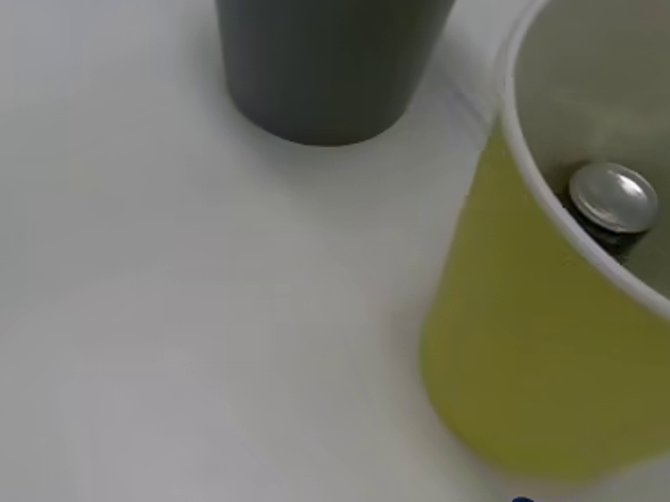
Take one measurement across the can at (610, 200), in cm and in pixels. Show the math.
Physical size ≈ 5.2 cm
Edge pixels: (578, 168), (644, 234)
Size in the image = √((644 − 578)² + (234 − 168)²) = 93 px
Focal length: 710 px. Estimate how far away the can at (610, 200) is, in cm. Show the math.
Depth = focal length × physical size / size in the image = 710 × 5.2 / 93 = 39.7 cm
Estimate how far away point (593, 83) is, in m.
0.36
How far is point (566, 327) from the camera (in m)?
0.28
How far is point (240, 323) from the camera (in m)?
0.47
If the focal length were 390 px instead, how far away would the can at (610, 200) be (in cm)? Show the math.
Depth = focal length × physical size / size in the image = 390 × 5.2 / 93 = 21.8 cm
